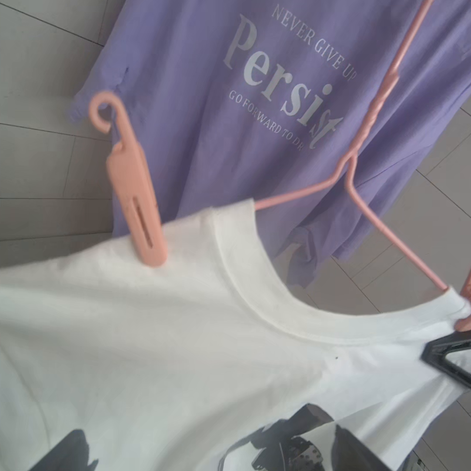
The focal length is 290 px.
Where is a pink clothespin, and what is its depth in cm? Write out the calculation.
Pixel: (129, 175)
Edges: (112, 184), (149, 172)
Span in the image = √((149 − 112)² + (184 − 172)²) = 39 px
Real span ≈ 1.8 cm
Depth = focal length × real span / span in the image = 290 × 1.8 / 39 = 13.4 cm
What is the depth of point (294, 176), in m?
0.36
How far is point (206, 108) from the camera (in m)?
0.39
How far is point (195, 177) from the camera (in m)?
0.42
